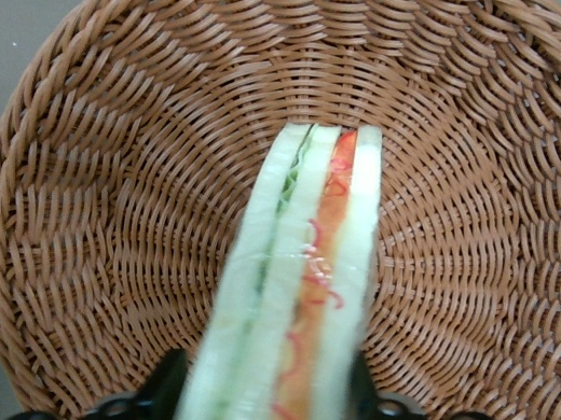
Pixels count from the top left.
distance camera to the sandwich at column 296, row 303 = 139 millimetres
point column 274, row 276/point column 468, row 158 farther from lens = Point column 468, row 158
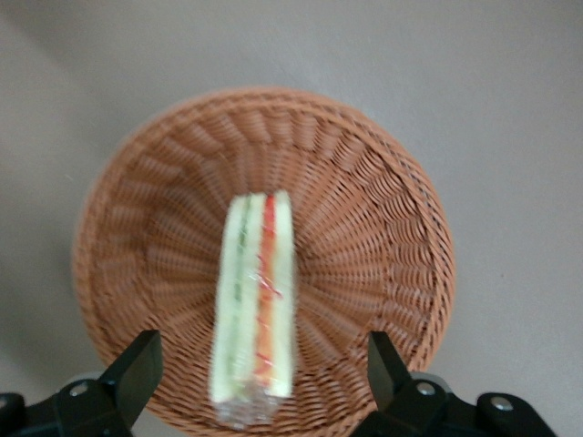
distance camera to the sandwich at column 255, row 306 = 225 millimetres
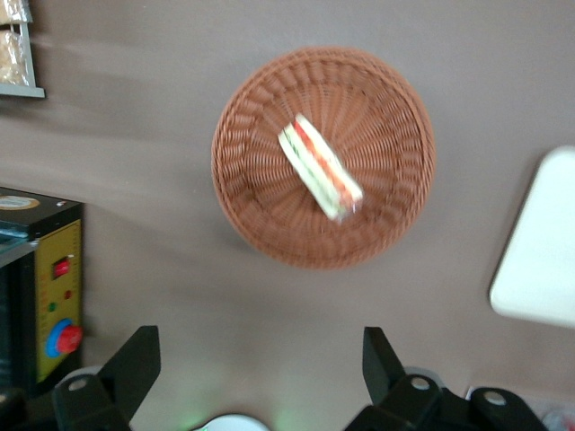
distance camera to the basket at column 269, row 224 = 519 millimetres
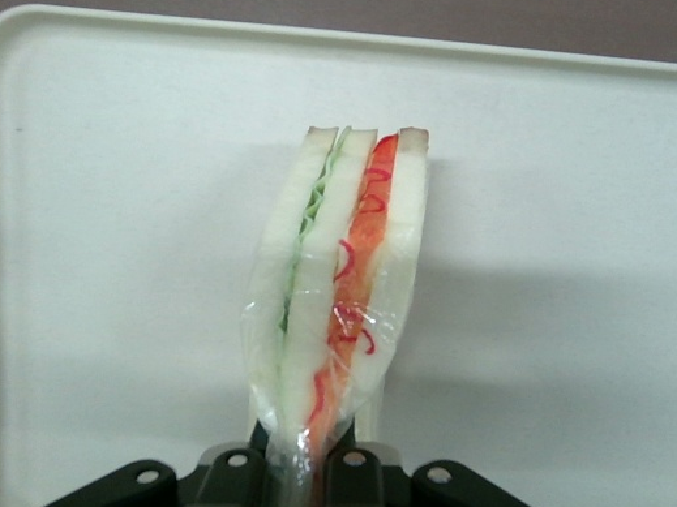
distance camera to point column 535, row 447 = 245 millimetres
